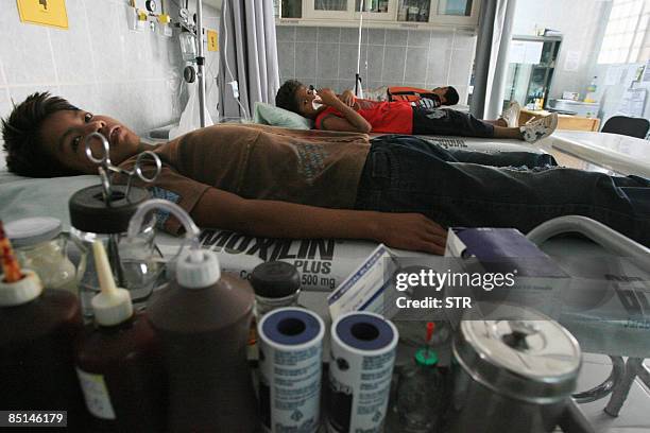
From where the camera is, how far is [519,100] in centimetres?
394

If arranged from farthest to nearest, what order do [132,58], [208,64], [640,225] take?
[208,64]
[132,58]
[640,225]

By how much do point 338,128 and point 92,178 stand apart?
1.30m

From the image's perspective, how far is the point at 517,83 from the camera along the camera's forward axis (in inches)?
152

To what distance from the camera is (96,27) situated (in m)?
1.27

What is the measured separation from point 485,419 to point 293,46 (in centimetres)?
327

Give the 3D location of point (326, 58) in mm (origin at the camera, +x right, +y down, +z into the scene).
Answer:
(13, -1335, 3166)

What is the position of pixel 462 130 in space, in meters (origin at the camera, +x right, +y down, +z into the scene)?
(0.78, -0.49, 2.13)

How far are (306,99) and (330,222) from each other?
1590 mm

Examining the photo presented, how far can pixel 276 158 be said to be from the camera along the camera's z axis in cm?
92

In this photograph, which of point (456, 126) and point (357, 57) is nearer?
point (456, 126)

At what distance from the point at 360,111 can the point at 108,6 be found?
4.47ft

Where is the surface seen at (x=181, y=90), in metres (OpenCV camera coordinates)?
(-0.74, -0.65, 1.94)

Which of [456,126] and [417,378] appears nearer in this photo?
[417,378]

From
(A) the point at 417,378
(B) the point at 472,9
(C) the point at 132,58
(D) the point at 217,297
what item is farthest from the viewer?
(B) the point at 472,9

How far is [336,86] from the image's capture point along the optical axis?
10.6 ft

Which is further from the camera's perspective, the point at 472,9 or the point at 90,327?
the point at 472,9

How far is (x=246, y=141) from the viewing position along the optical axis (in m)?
0.94

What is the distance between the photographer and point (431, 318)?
52 centimetres

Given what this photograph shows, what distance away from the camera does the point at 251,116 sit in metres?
2.10

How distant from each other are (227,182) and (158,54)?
114 cm

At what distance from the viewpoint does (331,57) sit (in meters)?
3.16

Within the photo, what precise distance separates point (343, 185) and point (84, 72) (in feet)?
3.23
